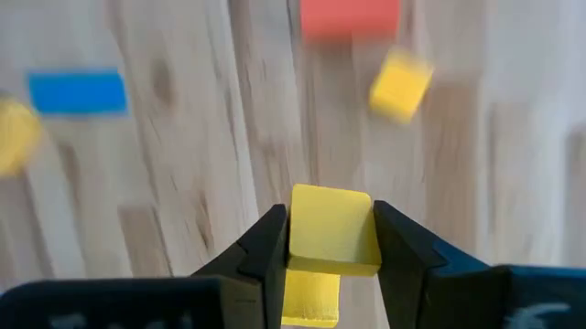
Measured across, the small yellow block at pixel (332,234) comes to 1.1in.
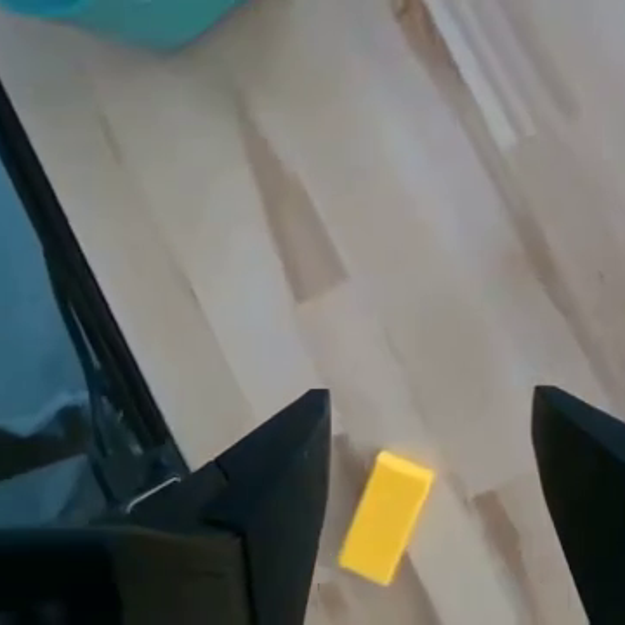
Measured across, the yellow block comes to 1.1in.
